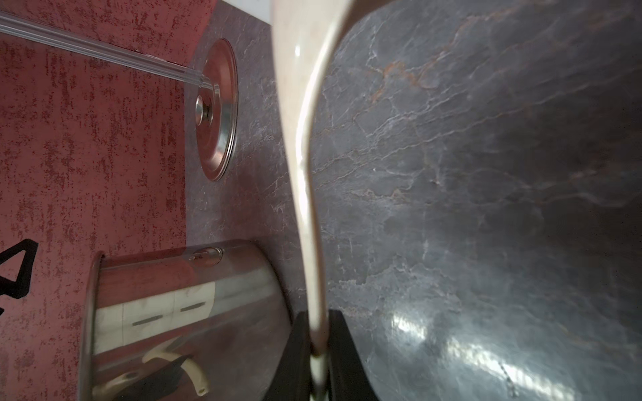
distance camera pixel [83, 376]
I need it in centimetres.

15

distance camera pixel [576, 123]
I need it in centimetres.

9

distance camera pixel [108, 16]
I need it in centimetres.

54

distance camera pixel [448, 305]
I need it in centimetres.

13

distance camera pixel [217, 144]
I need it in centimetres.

43

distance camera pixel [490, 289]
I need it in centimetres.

12

